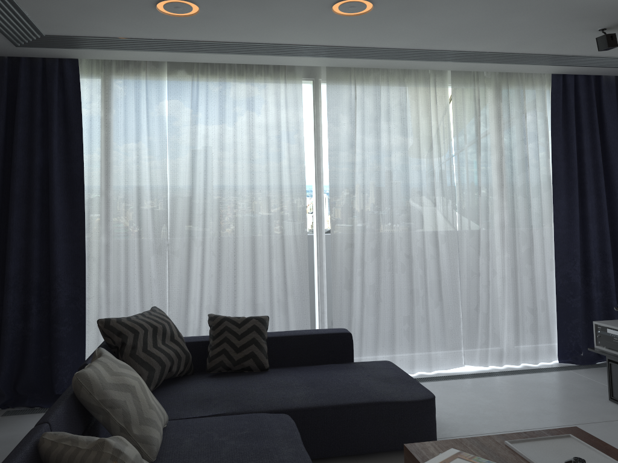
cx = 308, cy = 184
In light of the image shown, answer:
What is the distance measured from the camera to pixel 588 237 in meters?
4.75

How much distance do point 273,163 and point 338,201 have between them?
62 centimetres

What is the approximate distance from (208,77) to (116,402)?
2802 mm

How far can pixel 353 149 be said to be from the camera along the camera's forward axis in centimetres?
438

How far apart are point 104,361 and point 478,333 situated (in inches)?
126

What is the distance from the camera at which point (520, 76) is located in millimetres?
4772

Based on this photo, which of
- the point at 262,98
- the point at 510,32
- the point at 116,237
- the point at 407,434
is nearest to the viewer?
the point at 407,434

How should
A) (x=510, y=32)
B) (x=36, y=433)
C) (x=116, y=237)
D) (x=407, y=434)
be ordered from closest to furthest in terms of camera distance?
(x=36, y=433), (x=407, y=434), (x=510, y=32), (x=116, y=237)

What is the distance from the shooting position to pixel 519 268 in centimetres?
467

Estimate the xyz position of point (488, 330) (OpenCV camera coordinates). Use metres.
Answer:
(1.52, 1.24, 4.52)

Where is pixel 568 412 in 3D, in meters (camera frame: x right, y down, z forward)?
(1.69, 1.48, 3.46)

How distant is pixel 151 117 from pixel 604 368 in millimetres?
4247

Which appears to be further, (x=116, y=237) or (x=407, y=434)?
(x=116, y=237)

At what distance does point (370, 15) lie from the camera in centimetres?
334

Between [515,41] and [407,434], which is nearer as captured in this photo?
[407,434]

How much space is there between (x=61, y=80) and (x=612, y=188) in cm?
477

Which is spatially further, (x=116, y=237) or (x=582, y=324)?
(x=582, y=324)

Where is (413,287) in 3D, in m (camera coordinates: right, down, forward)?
(0.87, 0.86, 4.42)

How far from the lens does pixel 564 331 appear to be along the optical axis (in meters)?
4.66

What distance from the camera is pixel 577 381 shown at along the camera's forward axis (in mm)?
4095

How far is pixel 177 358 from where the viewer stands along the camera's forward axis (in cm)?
324

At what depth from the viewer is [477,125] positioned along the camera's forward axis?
15.1 ft

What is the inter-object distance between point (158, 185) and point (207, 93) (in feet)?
2.73
